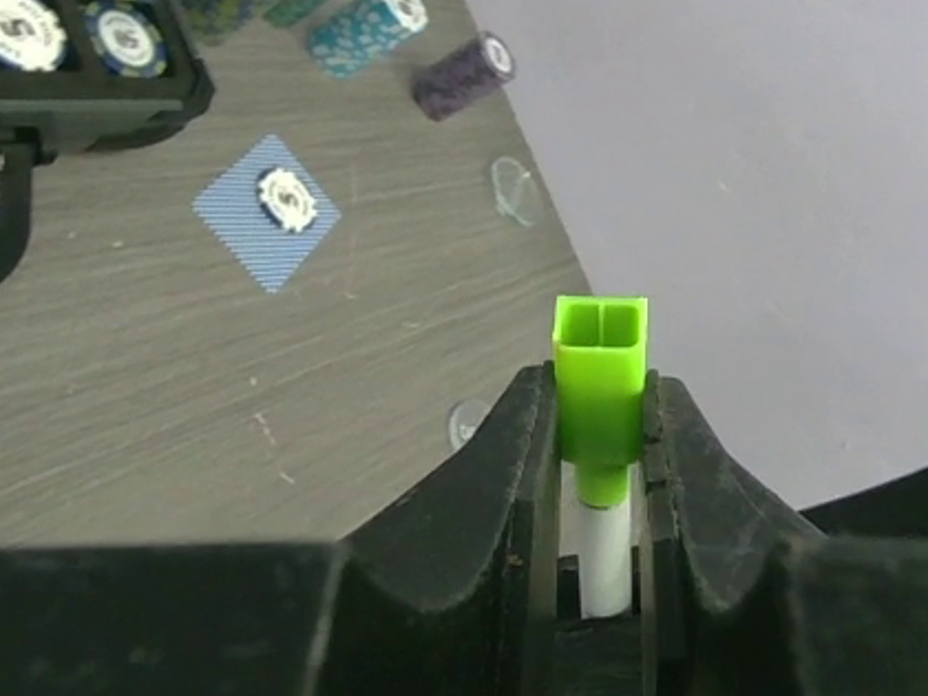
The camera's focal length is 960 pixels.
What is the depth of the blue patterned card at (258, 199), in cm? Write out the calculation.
Actual span ≈ 6.2 cm
Edges: (231, 169), (308, 254)
Span in pixels = √((308 - 231)² + (254 - 169)²) = 115 px
Depth = focal length · actual span / span in pixels = 960 · 6.2 / 115 = 51.8 cm
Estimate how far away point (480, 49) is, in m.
0.666
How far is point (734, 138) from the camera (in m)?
0.771
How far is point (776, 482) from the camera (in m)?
0.799
